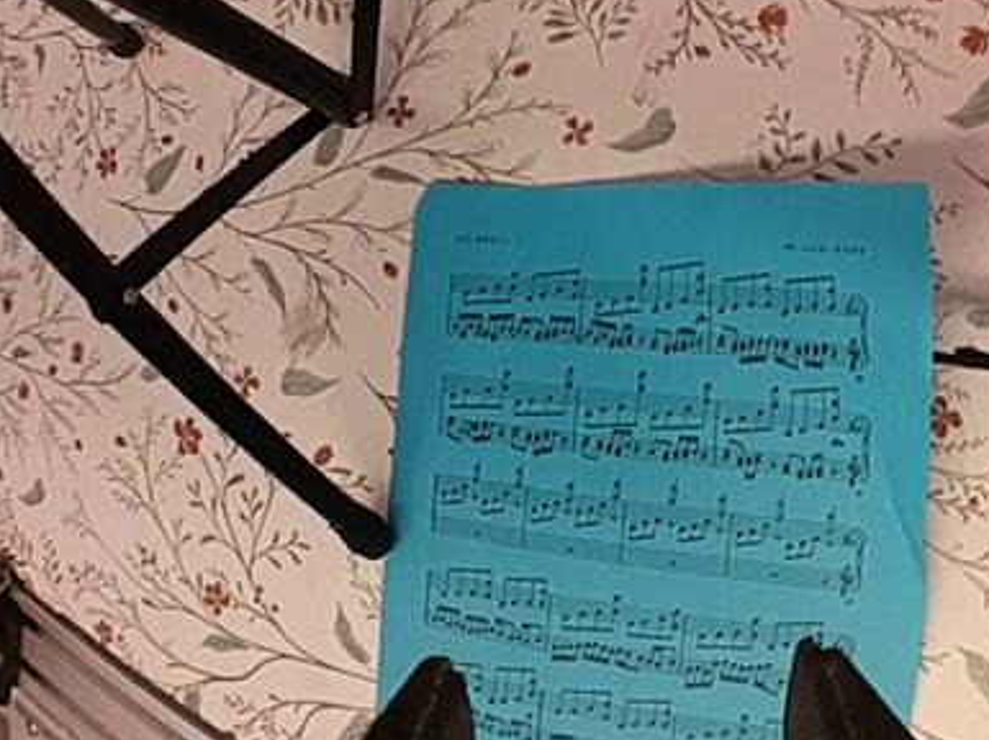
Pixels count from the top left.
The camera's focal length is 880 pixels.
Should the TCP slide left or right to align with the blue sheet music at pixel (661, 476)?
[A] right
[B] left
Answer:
A
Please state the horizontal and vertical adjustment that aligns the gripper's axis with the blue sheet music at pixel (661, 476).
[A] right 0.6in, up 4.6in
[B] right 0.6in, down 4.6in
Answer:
B
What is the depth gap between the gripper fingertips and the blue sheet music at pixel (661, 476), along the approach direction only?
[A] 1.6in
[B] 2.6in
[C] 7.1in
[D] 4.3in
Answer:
C
